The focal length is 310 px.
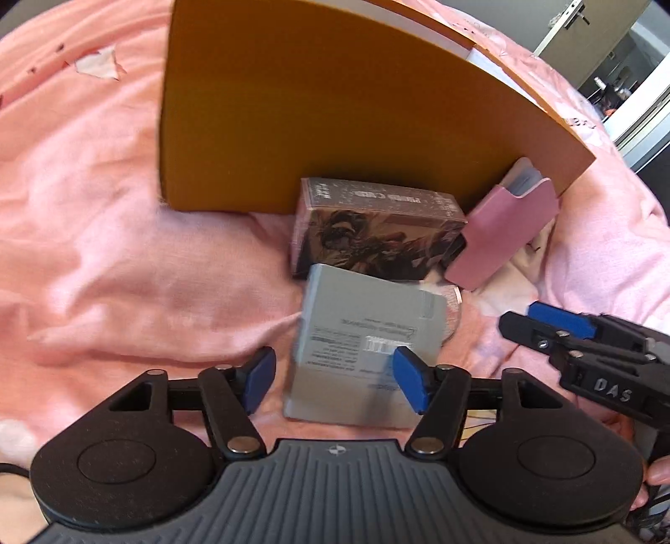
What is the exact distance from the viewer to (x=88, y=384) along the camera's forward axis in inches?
4.01

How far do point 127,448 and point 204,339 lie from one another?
91 millimetres

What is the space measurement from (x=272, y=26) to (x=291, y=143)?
5.8 cm

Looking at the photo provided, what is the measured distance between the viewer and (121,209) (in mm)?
142

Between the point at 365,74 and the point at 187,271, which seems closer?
the point at 365,74

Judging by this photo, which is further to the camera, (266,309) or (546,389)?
(266,309)

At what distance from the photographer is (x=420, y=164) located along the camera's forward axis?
6.41 inches

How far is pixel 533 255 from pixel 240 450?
303 mm

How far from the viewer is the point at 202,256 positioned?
0.482ft

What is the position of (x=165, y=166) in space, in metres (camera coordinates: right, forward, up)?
(-0.081, 0.125, 0.054)

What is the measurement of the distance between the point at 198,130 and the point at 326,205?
6.7 centimetres

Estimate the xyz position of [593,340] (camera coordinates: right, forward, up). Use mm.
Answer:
(185, 164, -43)

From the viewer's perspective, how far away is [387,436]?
6.51 inches

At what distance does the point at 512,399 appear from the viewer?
2.85 inches

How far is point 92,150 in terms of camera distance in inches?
5.72

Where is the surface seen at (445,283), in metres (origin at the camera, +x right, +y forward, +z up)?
(0.079, 0.215, -0.003)

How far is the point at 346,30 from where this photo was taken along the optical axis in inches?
3.50

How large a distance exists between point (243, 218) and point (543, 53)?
7.518ft

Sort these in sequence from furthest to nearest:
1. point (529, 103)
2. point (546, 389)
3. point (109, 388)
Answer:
point (529, 103) → point (109, 388) → point (546, 389)

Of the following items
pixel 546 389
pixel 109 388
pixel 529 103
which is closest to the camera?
pixel 546 389

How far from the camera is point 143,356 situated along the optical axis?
11.9 cm

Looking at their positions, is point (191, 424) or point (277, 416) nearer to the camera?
point (191, 424)

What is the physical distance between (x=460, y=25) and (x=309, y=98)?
28.46 inches
